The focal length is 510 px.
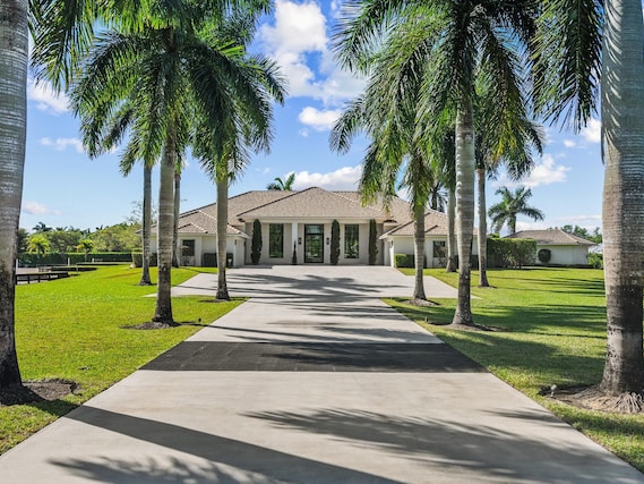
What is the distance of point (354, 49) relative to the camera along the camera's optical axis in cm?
1155

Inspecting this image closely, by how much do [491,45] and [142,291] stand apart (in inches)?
669

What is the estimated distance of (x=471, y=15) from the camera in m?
11.4

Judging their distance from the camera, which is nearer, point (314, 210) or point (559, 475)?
point (559, 475)

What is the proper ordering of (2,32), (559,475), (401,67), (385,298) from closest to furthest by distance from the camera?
(559,475) → (2,32) → (401,67) → (385,298)

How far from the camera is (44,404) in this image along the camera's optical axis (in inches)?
227

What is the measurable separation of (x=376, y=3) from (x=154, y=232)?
3073 centimetres

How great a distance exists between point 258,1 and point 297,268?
23185 mm

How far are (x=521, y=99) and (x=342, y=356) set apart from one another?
24.8 ft

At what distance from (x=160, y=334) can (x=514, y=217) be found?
159 ft

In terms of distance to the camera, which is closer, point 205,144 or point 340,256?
point 205,144

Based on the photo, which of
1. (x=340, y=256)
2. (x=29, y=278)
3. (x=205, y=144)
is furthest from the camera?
(x=340, y=256)

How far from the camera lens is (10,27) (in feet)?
20.1

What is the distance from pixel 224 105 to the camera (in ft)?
38.0

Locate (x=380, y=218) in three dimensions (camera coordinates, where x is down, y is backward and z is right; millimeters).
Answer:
(-1768, -37703, 4376)

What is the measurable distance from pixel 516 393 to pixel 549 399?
15.7 inches

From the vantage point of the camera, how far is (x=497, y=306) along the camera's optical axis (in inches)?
703

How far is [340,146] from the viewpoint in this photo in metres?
16.5

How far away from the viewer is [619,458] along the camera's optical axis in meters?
4.41

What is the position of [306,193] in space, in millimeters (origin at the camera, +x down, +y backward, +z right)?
(-3945, -41020, -1290)

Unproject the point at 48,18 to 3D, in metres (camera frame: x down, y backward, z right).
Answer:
(-3.51, -7.92, -4.31)

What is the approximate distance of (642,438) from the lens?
4914mm

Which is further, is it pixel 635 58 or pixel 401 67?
pixel 401 67
